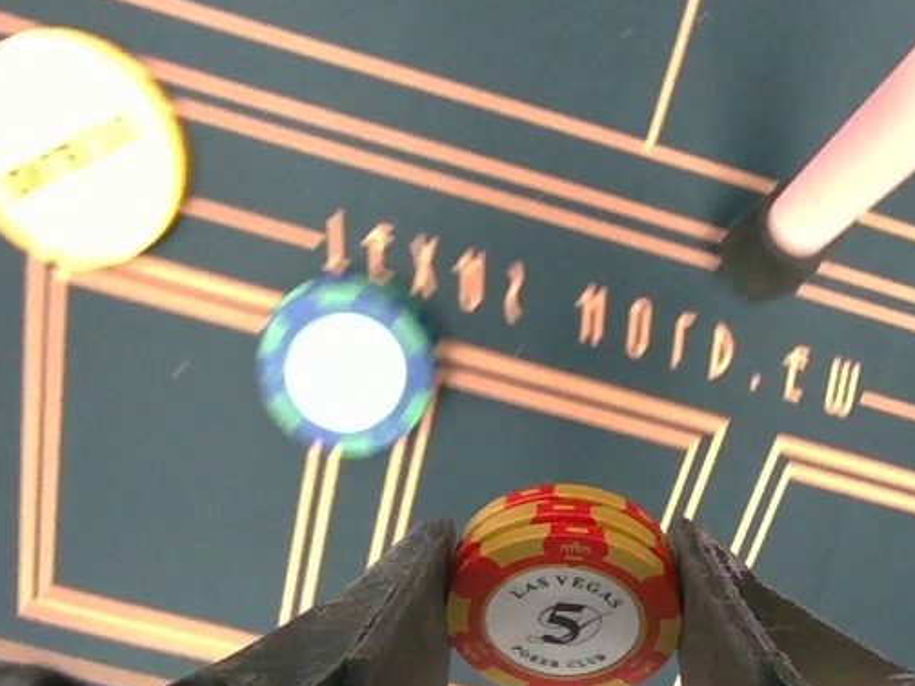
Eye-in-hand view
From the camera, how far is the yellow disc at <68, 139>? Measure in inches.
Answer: 6.7 in
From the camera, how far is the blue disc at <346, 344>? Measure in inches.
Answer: 7.1 in
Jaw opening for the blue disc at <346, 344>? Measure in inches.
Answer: 1.6 in
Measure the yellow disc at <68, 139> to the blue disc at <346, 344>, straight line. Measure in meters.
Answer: 0.073 m
